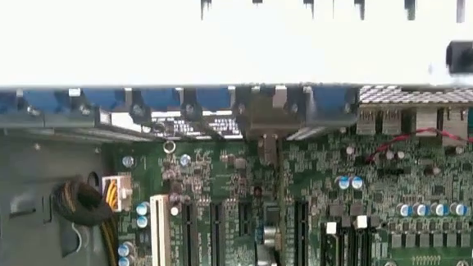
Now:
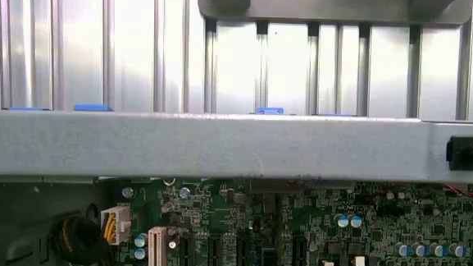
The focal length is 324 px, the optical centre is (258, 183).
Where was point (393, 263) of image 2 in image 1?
[395, 224]
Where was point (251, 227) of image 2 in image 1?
[252, 193]
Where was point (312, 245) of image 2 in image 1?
[314, 208]
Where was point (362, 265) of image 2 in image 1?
[364, 225]
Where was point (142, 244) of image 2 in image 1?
[144, 212]
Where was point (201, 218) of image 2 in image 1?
[202, 185]
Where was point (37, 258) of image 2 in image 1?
[40, 217]
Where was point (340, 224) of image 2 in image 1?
[341, 186]
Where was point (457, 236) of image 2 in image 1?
[457, 195]
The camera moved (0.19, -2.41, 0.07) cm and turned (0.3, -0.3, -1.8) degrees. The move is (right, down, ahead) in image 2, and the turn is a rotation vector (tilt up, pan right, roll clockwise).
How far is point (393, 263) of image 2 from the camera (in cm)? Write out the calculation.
Match in image 1: (395, 224)
Lens distortion: small
Corrected for the turn = (395, 224) rotated by (-0.3, 0.3, 1.8) degrees = (396, 230)
Parallax in y = 230 - 263 = -33 px
Pixels from centre = 230 - 183 = 47 px
Depth = (focal length * move down - pixels from centre * move ahead) / parallax = (324 * (-2.41) - 47 * 0.07) / (-33) = (-780.84 - 3.29) / (-33) = -784.13 / (-33) = 23.8 cm
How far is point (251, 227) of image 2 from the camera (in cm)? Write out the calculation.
Match in image 1: (252, 193)
Lens distortion: small
Corrected for the turn = (252, 193) rotated by (-0.3, 0.3, 1.8) degrees = (253, 195)
Parallax in y = 195 - 227 = -32 px
Pixels from centre = 195 - 183 = 12 px
Depth = (focal length * move down - pixels from centre * move ahead) / parallax = (324 * (-2.41) - 12 * 0.07) / (-32) = (-780.84 - 0.84) / (-32) = -781.68 / (-32) = 24.4 cm
